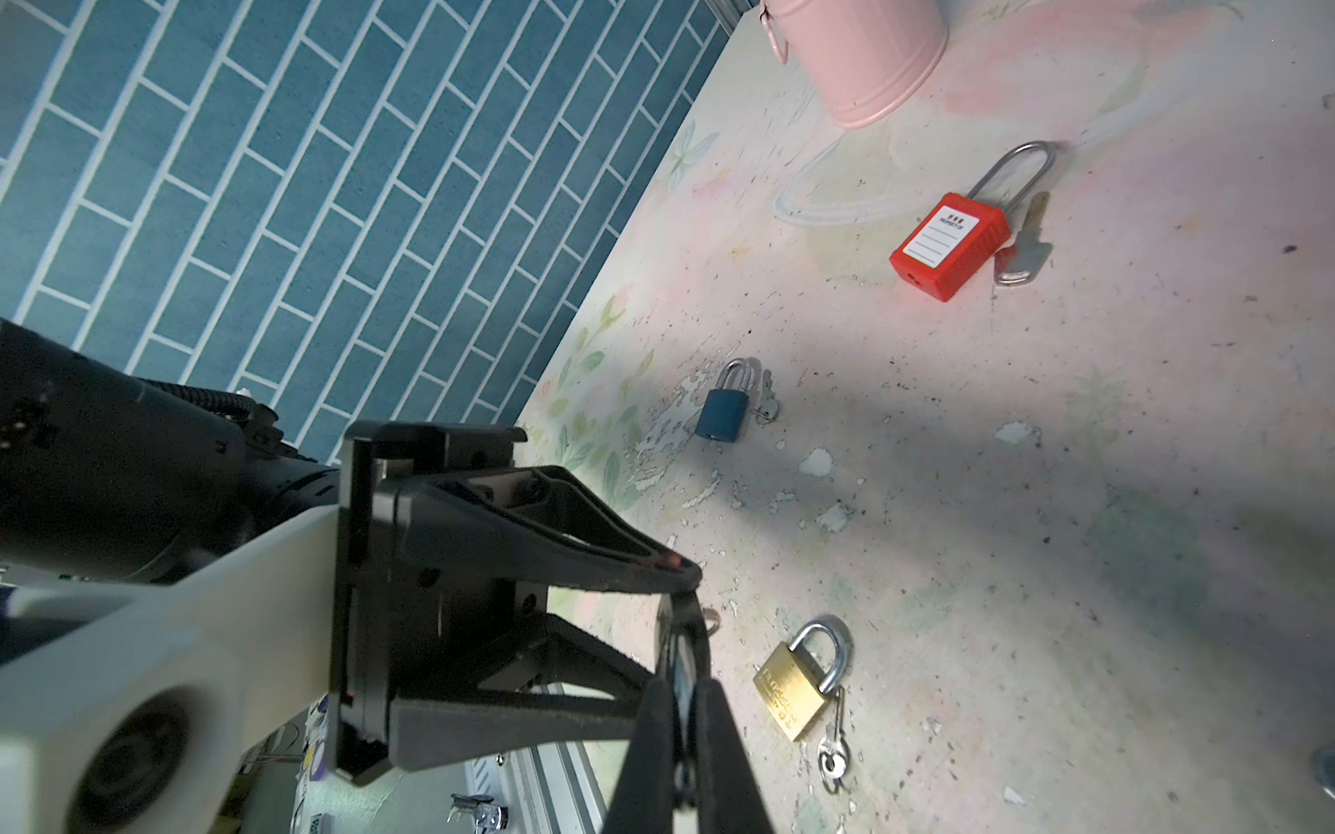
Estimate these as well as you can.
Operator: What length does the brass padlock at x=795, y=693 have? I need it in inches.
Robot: 2.2
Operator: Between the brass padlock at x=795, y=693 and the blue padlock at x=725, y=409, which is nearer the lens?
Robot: brass padlock
